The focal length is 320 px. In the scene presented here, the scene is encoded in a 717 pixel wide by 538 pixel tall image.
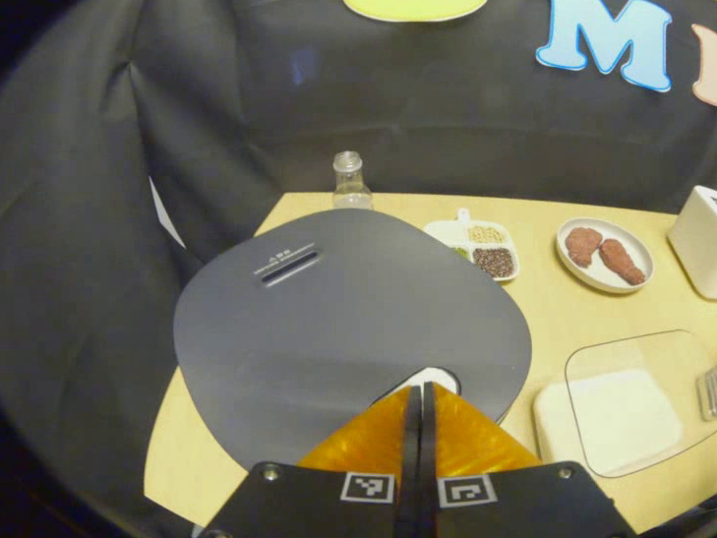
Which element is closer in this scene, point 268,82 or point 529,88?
point 529,88

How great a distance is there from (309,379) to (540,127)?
0.726m

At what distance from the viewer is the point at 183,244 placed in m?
0.938

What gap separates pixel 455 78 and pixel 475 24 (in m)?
0.152

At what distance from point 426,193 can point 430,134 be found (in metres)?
0.174

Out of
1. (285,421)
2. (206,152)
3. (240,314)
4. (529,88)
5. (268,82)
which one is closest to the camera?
(285,421)

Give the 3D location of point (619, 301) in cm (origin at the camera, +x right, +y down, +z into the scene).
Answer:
(47.1, 7.6, 43.0)

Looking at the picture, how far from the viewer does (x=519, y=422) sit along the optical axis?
32.0cm

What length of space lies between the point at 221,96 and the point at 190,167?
238 mm

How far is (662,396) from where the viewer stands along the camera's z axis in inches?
10.40

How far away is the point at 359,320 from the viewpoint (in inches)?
7.54

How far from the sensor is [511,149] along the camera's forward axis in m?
0.616

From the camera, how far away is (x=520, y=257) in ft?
1.818

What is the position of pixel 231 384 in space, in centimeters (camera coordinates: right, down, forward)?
(-8.0, 7.7, 16.8)

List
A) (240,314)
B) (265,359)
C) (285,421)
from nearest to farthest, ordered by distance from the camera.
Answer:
1. (285,421)
2. (265,359)
3. (240,314)

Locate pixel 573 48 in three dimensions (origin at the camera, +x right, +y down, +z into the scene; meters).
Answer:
(0.425, -0.545, 0.389)

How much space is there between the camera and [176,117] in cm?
62.9

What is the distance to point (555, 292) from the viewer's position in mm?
475

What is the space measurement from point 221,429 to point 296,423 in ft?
0.159

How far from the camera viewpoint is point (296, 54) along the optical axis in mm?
517

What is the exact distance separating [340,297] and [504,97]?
625 millimetres

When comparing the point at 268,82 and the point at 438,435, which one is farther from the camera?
the point at 268,82

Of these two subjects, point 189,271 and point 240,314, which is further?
point 189,271
